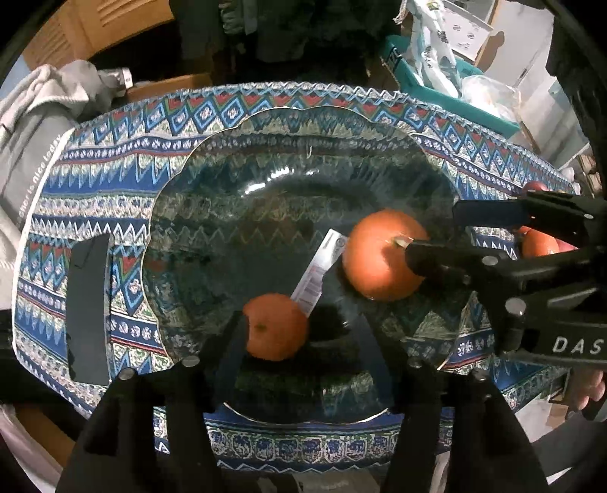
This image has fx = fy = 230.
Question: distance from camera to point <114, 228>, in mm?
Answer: 192 mm

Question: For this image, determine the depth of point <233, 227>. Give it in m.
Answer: 0.195 m

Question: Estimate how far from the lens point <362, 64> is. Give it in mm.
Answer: 445 mm

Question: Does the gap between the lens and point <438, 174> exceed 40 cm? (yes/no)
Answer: No

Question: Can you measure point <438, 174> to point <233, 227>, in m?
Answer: 0.179 m

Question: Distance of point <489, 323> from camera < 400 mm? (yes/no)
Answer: Yes

